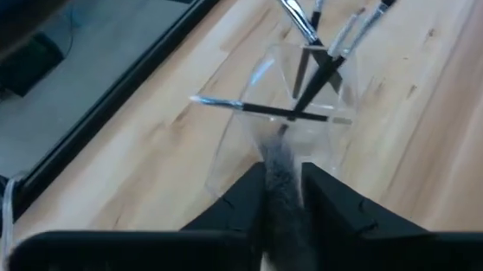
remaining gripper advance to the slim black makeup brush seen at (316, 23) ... 162 mm
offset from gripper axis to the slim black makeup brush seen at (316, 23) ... 38 mm right, 57 mm up
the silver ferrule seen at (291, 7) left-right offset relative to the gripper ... 15 mm right
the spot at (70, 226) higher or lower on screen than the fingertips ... lower
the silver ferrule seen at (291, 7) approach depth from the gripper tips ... 155 mm
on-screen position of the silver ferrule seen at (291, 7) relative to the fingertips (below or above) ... above
